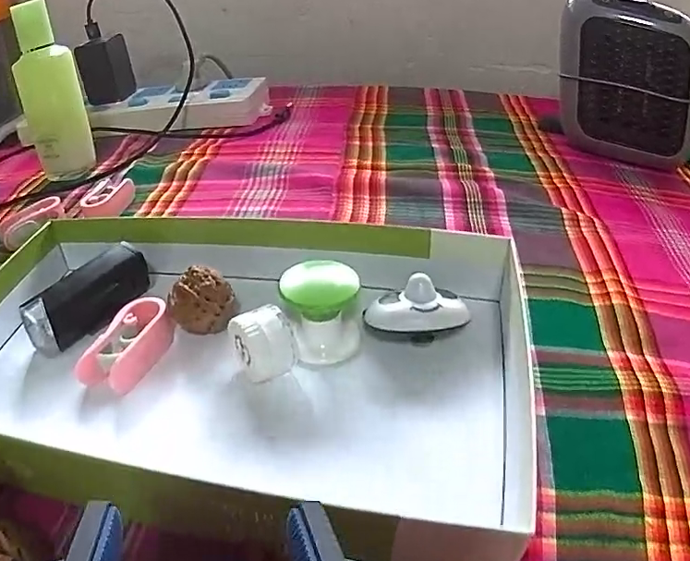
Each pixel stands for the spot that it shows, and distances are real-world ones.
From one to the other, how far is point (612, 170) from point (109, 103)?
457 mm

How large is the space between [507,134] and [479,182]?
11.1 centimetres

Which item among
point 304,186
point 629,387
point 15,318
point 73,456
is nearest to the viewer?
point 73,456

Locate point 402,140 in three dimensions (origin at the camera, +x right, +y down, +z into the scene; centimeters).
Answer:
(4.9, -11.2, 44.8)

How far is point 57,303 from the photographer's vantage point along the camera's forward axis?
0.766ft

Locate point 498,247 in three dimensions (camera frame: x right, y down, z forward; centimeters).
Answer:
(7.0, -1.6, 25.1)

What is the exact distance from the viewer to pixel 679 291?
0.282 metres

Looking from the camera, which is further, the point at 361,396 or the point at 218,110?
the point at 218,110

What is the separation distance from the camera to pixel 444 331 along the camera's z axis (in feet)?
0.822

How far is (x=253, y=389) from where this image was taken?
22.4 centimetres

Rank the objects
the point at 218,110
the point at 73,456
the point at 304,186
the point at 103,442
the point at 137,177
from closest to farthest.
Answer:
the point at 73,456, the point at 103,442, the point at 304,186, the point at 137,177, the point at 218,110

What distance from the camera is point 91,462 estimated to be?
151 millimetres

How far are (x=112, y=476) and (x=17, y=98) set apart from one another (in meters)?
0.678

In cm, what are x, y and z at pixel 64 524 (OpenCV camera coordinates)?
(-9.7, 8.6, 17.0)

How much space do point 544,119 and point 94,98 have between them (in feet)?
1.407

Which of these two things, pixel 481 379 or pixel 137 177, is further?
pixel 137 177

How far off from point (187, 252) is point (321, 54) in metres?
0.437

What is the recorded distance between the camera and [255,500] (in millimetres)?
145

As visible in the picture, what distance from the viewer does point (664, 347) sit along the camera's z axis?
0.807ft

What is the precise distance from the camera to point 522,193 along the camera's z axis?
366mm

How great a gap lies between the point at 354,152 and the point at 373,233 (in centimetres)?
18.1

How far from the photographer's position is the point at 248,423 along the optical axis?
0.685ft

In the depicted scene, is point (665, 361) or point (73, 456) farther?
point (665, 361)
